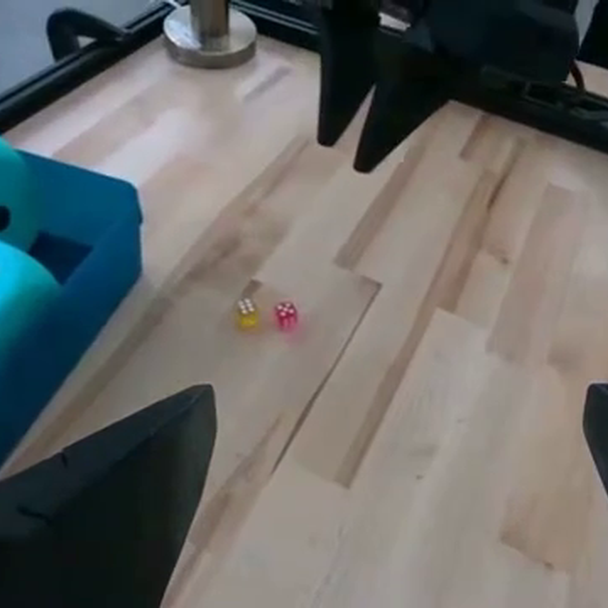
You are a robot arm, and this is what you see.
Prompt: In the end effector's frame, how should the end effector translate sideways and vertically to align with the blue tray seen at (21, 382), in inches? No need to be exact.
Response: 7 inches left, 3 inches down

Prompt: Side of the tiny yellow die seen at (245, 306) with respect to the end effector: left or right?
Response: Left

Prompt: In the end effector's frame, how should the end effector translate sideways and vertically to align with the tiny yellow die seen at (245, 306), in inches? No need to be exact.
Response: 3 inches left, 3 inches down

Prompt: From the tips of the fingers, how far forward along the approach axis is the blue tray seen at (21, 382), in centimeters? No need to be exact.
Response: 16 centimeters

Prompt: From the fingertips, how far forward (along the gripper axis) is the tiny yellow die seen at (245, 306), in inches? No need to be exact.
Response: 10 inches

